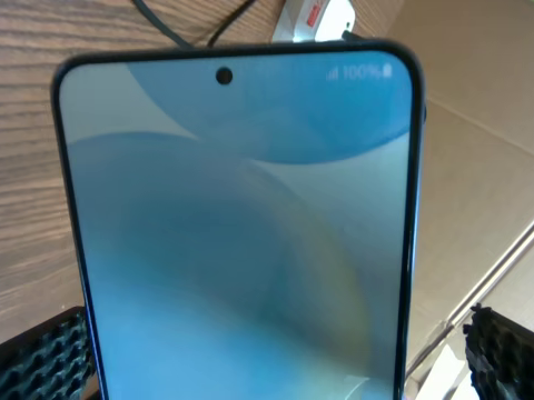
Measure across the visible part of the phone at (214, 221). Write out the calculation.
True size ≈ 7.3 cm
Endpoints: (71, 221), (415, 221)
Size in the image = 415 − 71 = 344 px
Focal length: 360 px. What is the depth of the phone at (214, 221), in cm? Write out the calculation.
Depth = focal length × true size / size in the image = 360 × 7.3 / 344 = 7.6 cm
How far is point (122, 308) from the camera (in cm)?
8.5
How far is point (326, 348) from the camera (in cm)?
8.6
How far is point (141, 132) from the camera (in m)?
0.07
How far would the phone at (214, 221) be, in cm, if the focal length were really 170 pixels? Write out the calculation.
Depth = focal length × true size / size in the image = 170 × 7.3 / 344 = 3.6 cm
